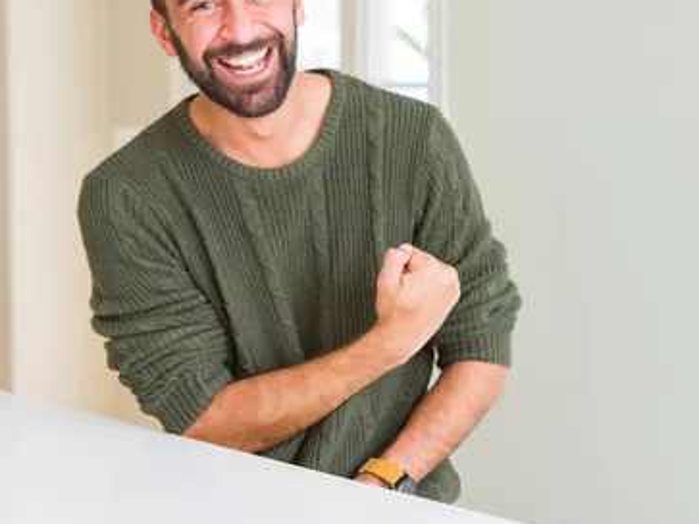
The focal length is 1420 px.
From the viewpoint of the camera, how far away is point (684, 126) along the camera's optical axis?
2.71 meters

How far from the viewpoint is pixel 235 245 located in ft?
6.18

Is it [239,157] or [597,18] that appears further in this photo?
[597,18]

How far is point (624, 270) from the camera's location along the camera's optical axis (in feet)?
9.28

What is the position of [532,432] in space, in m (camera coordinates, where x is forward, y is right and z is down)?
(3.02, 0.39, 0.36)

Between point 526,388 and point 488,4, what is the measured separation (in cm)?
82

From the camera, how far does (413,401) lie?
1.95m

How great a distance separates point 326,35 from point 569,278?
1.32 metres

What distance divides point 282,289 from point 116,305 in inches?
8.6

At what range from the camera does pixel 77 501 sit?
1346mm

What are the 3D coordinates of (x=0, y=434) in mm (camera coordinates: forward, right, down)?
(1624, -398, 197)

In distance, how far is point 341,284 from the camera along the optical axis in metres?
1.90

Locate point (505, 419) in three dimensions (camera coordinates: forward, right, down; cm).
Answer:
(307, 33, 34)

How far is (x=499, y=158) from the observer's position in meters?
3.04

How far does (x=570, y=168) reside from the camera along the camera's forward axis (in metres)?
2.91

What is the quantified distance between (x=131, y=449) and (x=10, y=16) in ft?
10.4

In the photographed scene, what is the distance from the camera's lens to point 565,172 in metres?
2.92

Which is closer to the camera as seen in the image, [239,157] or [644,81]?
[239,157]

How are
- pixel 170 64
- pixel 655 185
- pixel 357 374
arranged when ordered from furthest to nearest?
pixel 170 64, pixel 655 185, pixel 357 374

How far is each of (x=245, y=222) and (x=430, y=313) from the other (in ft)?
0.99

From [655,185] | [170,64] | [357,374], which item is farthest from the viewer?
[170,64]

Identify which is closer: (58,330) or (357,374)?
(357,374)

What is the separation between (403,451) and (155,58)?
2.86 metres
